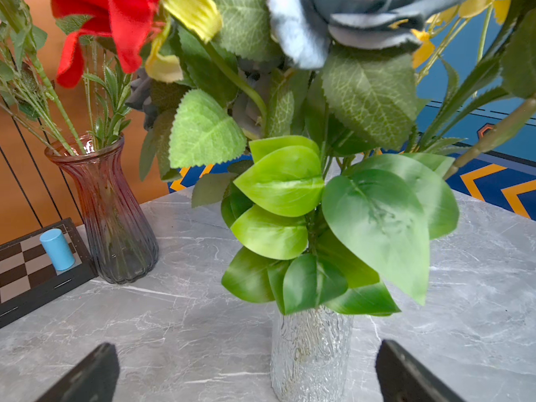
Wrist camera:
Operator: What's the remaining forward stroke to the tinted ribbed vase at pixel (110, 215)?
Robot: The tinted ribbed vase at pixel (110, 215) is 289 millimeters ahead.
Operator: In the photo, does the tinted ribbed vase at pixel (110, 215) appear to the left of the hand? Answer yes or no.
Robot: Yes
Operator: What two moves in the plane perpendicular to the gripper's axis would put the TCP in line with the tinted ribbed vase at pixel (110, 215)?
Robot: The alignment correction needed for the tinted ribbed vase at pixel (110, 215) in the gripper's frame is 205 millimeters to the left and 112 millimeters down.
